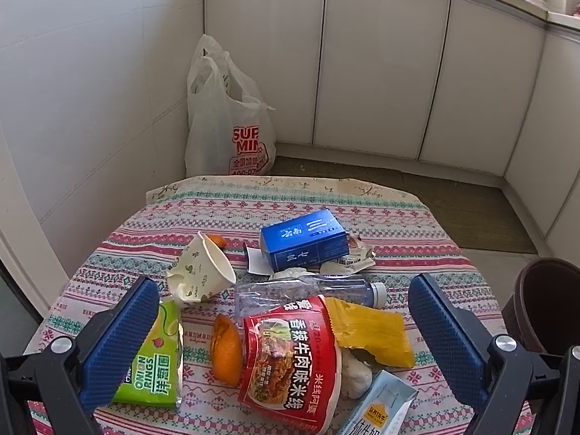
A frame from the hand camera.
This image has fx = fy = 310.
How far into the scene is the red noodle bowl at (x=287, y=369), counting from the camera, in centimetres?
22.8 cm
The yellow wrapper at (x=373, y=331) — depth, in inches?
10.9 in
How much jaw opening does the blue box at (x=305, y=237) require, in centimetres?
6.9 cm
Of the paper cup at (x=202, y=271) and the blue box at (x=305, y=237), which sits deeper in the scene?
the blue box
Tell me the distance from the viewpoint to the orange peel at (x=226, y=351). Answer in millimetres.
288 mm
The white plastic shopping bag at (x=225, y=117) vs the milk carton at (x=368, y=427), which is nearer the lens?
the milk carton
